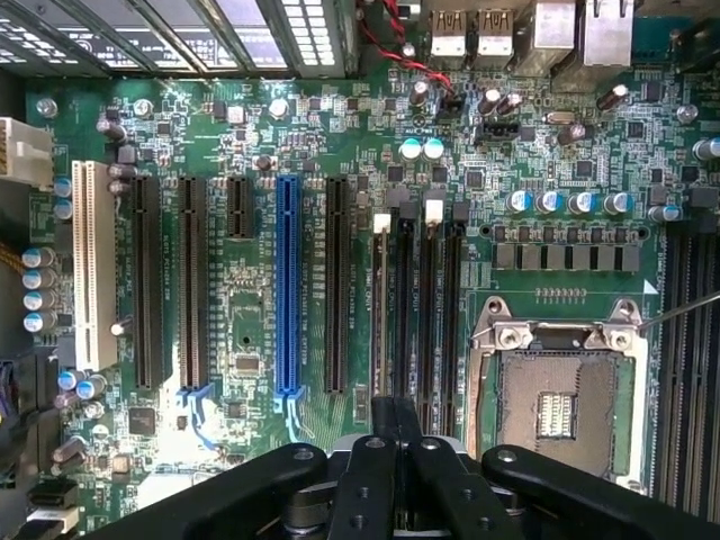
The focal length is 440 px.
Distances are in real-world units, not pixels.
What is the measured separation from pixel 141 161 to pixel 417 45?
126mm

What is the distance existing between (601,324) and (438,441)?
4.39 inches

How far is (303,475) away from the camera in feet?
0.313

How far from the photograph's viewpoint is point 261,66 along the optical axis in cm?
17.8

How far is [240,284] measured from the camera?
7.58 inches

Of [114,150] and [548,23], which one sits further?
[114,150]

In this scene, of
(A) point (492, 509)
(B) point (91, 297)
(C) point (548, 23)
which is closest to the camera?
(A) point (492, 509)

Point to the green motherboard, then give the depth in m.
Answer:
[249,327], 0.193 m

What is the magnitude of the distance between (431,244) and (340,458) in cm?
10.1

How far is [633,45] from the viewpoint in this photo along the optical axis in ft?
0.574

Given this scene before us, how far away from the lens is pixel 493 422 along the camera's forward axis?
0.192 meters

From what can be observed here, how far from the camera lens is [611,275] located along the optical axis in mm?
187

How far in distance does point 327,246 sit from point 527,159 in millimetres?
92

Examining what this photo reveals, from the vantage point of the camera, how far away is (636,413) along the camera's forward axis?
7.48 inches

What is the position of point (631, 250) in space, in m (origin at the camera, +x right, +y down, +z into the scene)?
(0.113, -0.010, 0.182)

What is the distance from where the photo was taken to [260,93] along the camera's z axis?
187 mm

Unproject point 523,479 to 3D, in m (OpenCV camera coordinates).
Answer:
(0.036, 0.044, 0.095)

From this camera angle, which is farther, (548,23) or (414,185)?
(414,185)
